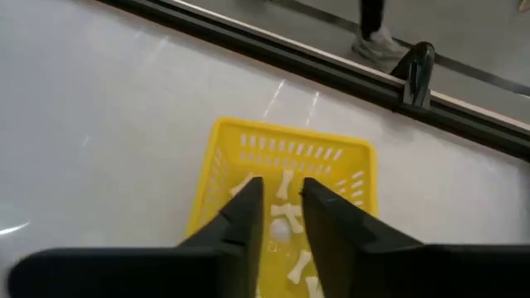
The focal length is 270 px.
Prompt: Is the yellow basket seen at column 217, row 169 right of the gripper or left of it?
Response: For the yellow basket seen at column 217, row 169, it's left.

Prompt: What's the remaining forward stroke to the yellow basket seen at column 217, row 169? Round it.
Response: That'd be 8 cm.

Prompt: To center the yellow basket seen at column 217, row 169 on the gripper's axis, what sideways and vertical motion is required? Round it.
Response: The gripper should go 4 cm left and 3 cm down.

